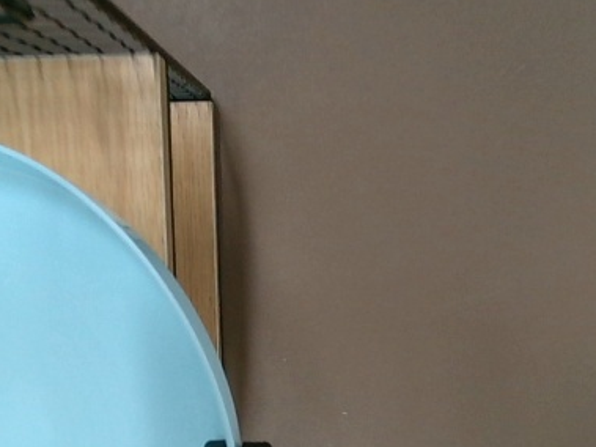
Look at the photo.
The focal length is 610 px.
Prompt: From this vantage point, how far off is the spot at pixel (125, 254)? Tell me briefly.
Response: Along the camera's viewing axis, the spot at pixel (125, 254) is 16 cm out.

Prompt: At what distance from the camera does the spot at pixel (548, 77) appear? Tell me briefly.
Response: The camera is separated from the spot at pixel (548, 77) by 39 cm.

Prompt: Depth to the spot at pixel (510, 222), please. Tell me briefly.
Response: The distance from the camera to the spot at pixel (510, 222) is 40 cm.

